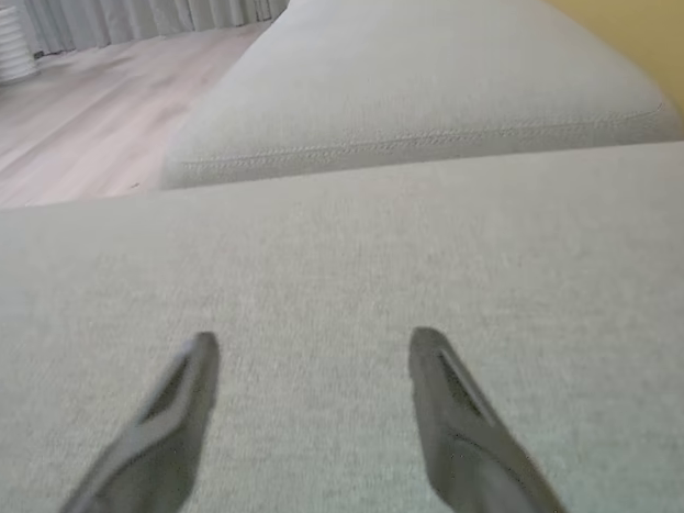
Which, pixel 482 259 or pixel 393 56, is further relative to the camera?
pixel 393 56

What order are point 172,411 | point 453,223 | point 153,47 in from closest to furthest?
point 172,411 < point 453,223 < point 153,47

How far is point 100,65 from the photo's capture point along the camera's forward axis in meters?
2.987

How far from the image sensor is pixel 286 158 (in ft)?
1.840

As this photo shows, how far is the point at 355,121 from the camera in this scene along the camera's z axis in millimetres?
566

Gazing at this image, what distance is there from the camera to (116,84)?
253.2 centimetres

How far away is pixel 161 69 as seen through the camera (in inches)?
104.47

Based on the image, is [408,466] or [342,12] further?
[342,12]

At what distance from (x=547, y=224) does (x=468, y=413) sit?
21.7cm

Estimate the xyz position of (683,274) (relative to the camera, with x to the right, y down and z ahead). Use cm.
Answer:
(14.3, 0.8, 23.4)

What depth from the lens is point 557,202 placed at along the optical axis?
303 mm

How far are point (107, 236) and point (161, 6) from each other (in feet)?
11.777

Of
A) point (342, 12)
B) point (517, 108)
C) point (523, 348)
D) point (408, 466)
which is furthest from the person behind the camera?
point (342, 12)

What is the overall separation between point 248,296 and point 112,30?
3851mm

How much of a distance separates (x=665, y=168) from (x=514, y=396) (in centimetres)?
21.9

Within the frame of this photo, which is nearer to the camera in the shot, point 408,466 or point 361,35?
point 408,466

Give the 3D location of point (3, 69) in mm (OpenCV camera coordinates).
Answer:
(-1813, -1004, 2865)

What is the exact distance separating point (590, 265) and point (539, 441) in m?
0.104

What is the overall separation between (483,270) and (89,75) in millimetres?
3066

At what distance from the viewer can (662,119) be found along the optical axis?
54.2cm

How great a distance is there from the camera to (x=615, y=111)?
0.535 m

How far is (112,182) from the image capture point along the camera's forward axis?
1.472 meters

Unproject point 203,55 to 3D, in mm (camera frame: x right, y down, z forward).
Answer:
(-701, -1011, 2790)
